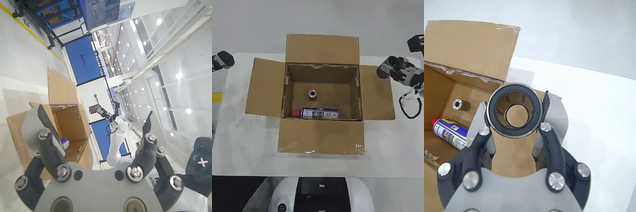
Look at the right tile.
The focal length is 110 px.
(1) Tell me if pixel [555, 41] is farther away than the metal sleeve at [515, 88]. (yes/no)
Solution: yes
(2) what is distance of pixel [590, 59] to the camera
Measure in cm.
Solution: 102 cm
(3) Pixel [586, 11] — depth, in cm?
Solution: 112 cm
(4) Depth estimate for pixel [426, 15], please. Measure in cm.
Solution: 162 cm
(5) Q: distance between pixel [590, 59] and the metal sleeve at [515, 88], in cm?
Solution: 113 cm
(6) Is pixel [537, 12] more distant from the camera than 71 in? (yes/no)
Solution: no
